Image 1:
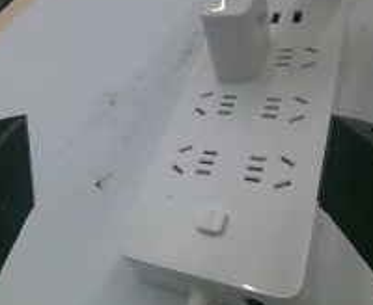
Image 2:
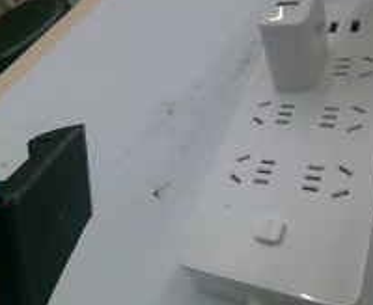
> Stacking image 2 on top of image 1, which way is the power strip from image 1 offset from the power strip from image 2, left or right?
left
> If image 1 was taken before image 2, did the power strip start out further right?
no
